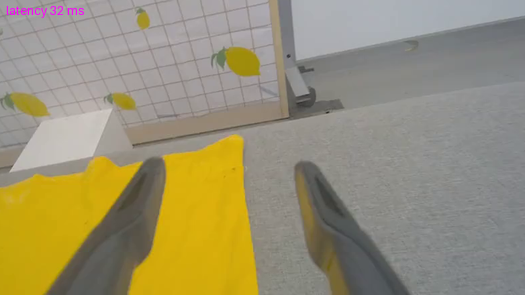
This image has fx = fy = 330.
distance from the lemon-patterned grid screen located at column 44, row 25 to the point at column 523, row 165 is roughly 87 cm
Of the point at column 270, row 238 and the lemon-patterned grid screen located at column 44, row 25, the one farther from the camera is the lemon-patterned grid screen located at column 44, row 25.
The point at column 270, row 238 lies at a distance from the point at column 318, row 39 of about 86 cm.
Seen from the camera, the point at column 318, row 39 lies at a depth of 101 cm.
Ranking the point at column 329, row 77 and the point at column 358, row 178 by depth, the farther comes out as the point at column 329, row 77.
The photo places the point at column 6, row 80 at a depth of 78 cm.
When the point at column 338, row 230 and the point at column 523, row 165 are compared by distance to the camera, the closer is the point at column 338, row 230.
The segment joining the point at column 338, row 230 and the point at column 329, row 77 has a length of 104 cm.
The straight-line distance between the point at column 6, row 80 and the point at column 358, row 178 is 91 cm.
